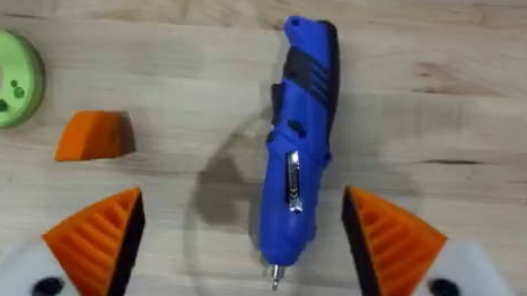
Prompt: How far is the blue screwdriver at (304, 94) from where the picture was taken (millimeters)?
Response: That's 326 mm.

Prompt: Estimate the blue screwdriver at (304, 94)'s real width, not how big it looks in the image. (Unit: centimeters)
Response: 5.2 cm wide.

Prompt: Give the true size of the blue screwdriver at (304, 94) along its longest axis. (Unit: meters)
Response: Somewhere around 0.197 m.

